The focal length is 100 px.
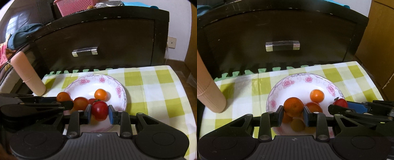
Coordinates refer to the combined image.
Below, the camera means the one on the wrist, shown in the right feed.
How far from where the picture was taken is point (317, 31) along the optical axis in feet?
0.792

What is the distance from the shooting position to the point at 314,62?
322mm

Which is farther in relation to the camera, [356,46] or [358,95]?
[356,46]

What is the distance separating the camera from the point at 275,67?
0.306m

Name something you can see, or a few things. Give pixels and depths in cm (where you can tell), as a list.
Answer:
- wooden wardrobe (382,46)
- orange tangerine (293,107): 13.8 cm
- held tomato (340,102): 14.5 cm
- white flowered bowl (299,80): 25.3 cm

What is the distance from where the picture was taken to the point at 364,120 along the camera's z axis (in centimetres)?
8.8

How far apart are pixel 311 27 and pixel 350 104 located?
0.204 meters

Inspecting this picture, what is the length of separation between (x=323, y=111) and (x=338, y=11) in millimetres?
260

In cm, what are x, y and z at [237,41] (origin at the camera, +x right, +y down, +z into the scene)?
(-15.3, -10.4, 21.5)

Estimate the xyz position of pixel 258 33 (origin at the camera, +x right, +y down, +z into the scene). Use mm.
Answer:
(-93, -118, 216)

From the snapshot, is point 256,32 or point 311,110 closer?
point 311,110

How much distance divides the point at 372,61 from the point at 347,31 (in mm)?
587

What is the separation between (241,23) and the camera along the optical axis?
0.183 meters

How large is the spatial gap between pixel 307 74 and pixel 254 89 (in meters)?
0.145

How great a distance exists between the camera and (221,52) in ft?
0.722

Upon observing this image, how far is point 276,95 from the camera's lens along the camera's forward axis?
8.65 inches

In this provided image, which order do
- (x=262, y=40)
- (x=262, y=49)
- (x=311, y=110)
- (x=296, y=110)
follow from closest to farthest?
(x=296, y=110) < (x=311, y=110) < (x=262, y=40) < (x=262, y=49)

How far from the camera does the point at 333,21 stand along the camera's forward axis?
0.722 ft
